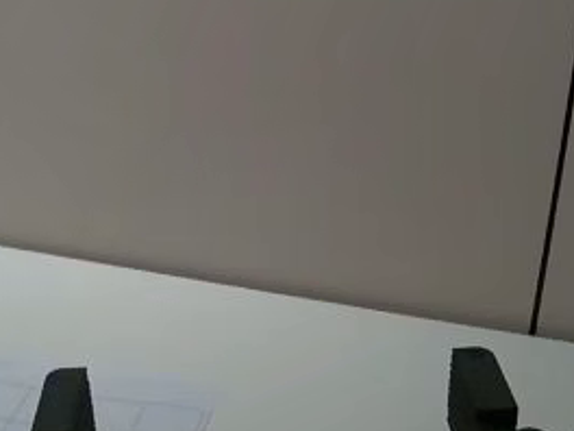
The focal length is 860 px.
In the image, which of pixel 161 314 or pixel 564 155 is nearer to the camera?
pixel 564 155

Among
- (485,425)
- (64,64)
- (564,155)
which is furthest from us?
(64,64)

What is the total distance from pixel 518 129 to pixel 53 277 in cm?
36.9

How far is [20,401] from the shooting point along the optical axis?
543 mm

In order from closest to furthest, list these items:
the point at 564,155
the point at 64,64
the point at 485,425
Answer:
the point at 485,425, the point at 564,155, the point at 64,64

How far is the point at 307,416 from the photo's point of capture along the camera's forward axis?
0.544 metres

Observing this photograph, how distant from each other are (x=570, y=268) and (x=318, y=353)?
185 mm

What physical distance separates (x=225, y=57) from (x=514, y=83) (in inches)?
7.74

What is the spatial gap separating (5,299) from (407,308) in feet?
0.994

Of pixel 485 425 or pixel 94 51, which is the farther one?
pixel 94 51

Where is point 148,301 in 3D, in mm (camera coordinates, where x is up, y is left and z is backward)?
(-65, 105, -649)

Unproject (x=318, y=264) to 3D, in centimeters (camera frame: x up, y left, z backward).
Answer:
(-3.6, -2.3, -65.5)

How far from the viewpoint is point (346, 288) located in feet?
2.161

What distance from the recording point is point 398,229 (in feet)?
2.053

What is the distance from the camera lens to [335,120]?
1.968 feet

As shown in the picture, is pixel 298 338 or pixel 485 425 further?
pixel 298 338

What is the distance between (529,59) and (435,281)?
0.584 feet

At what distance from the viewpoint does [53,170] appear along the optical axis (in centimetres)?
67.6

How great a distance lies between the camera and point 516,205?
23.47 inches

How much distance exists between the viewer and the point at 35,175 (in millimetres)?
682

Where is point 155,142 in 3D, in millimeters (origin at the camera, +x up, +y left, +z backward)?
(55, 100, -642)

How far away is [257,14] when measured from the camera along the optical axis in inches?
22.79

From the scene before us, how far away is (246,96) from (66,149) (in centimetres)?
15.8
